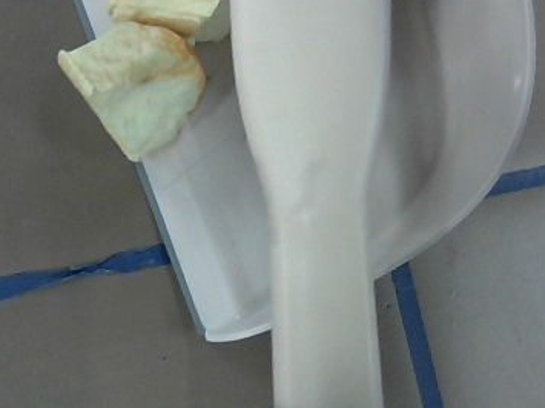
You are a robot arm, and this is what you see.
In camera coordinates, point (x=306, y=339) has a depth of 0.153 m.
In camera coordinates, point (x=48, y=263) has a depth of 0.308 m.
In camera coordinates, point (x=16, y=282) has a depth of 0.305 m.
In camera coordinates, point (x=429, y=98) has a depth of 0.313 m.
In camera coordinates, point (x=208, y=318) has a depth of 0.318 m.
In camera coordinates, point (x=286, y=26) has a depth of 0.165 m.
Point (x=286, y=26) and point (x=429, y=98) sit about 0.162 m from each other.
